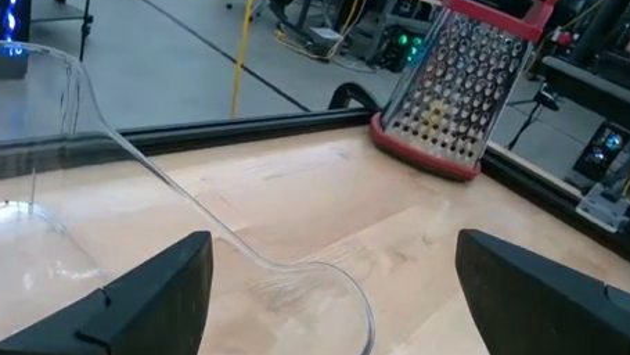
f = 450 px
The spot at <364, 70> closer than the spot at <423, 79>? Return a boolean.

False

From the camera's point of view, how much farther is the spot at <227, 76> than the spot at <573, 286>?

3.03 meters

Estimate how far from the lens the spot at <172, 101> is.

2.47 meters

